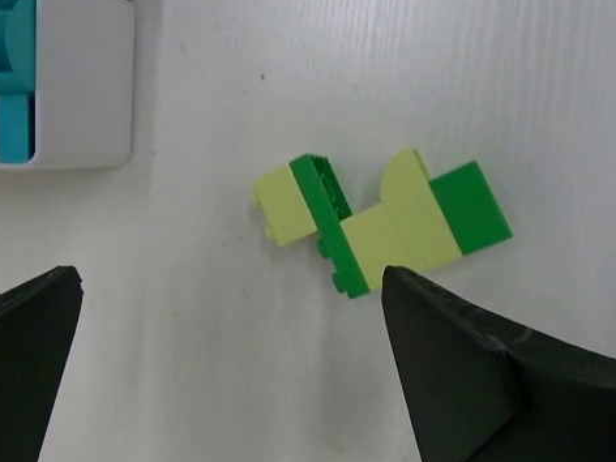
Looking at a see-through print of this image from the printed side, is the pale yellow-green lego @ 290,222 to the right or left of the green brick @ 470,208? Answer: left
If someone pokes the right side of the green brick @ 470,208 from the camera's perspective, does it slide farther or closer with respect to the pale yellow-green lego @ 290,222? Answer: closer
